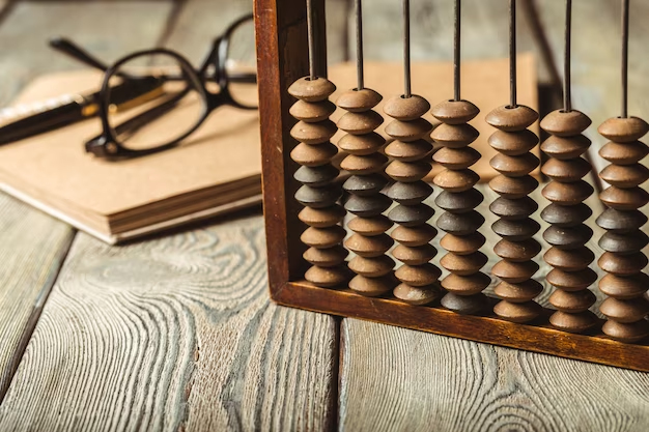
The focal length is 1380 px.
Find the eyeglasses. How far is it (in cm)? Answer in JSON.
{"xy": [169, 93], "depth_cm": 78.2}
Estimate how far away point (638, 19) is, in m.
0.905
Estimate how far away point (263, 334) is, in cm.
57.8
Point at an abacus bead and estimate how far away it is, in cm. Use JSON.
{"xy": [512, 117], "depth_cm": 53.6}
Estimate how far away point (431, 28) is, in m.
0.935
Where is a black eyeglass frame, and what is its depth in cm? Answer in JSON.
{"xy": [193, 75], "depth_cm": 73.2}
